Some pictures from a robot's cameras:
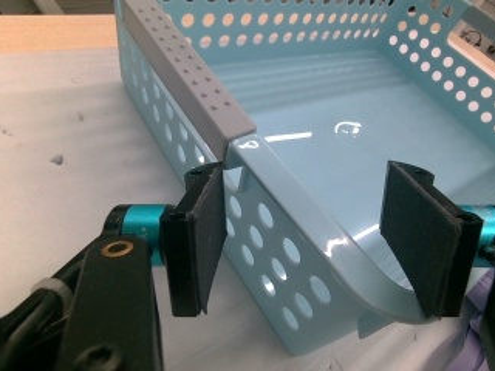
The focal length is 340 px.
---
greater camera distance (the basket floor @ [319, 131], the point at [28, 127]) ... The basket floor @ [319, 131].
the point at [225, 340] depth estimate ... 14 cm.
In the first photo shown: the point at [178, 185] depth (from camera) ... 18 cm.
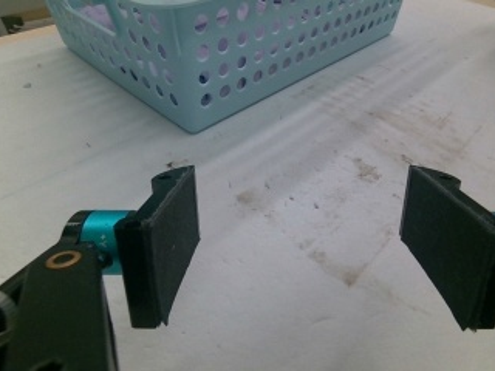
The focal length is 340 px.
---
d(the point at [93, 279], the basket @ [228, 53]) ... 17 cm.
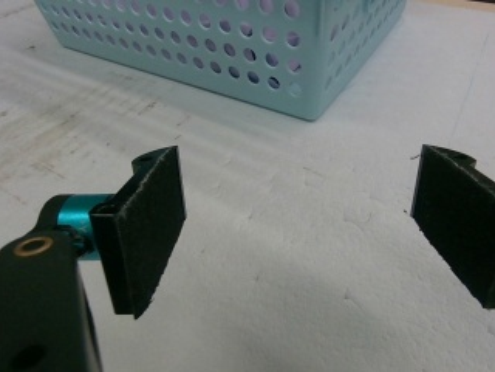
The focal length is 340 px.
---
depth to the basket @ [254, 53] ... 20 cm.
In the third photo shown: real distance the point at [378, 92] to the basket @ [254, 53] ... 9 cm.
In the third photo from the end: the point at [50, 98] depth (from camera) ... 20 cm.
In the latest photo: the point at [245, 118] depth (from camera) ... 22 cm.
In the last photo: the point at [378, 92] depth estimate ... 23 cm.
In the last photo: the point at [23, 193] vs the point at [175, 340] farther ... The point at [23, 193].
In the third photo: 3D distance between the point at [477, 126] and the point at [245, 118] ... 14 cm.
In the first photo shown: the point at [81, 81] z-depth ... 21 cm.
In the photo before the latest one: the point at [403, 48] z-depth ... 34 cm.
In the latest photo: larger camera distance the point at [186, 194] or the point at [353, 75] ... The point at [353, 75].
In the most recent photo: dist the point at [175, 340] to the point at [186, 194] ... 8 cm.
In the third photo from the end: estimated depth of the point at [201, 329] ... 14 cm.
